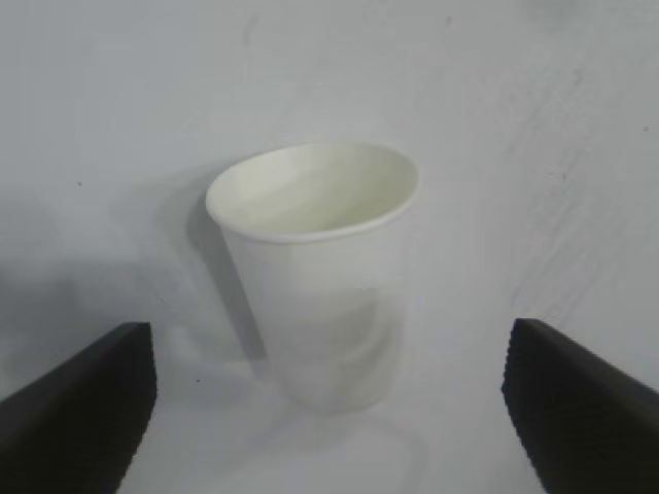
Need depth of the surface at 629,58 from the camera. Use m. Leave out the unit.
0.217

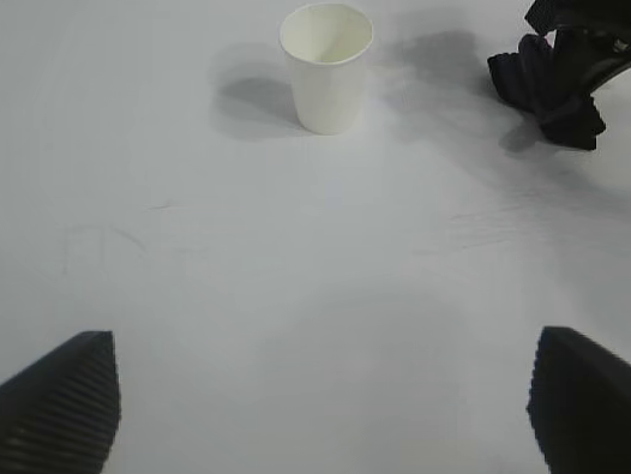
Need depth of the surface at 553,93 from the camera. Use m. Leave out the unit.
0.483

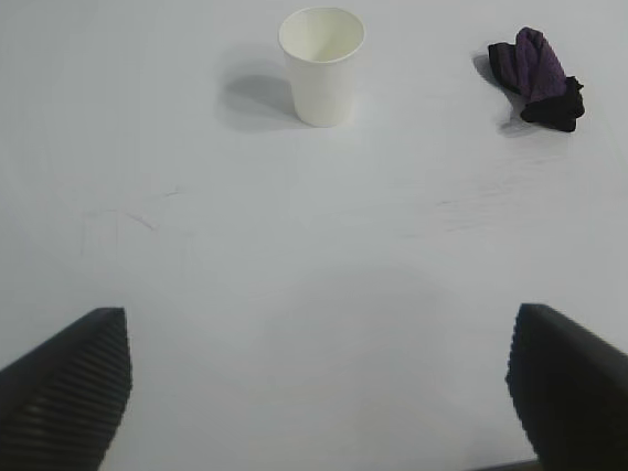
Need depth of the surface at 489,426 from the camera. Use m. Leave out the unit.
0.351

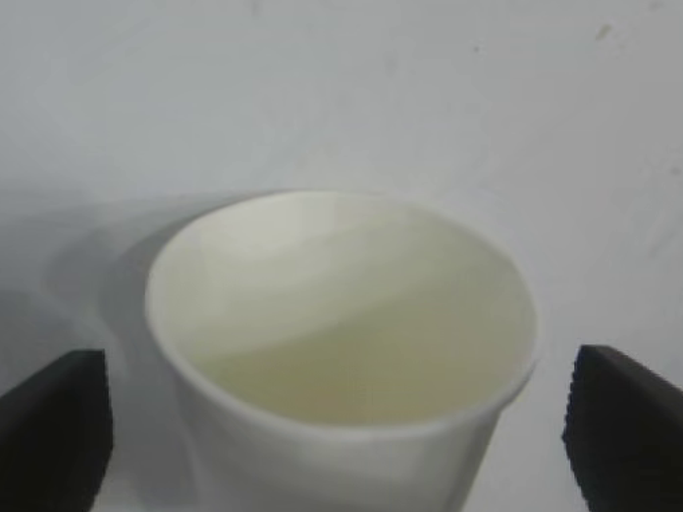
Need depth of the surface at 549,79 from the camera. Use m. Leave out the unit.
0.171

